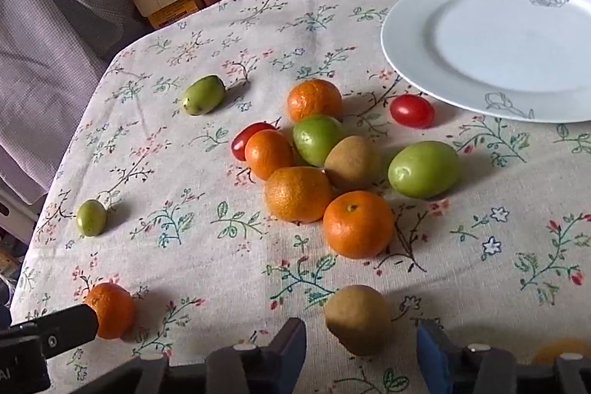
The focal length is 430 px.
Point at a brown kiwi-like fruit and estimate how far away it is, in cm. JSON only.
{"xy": [358, 319], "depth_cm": 15.5}
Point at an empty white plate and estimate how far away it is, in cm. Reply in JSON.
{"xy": [525, 40], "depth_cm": 26.0}
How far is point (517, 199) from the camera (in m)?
0.20
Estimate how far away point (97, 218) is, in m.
0.26
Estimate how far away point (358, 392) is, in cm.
16.5
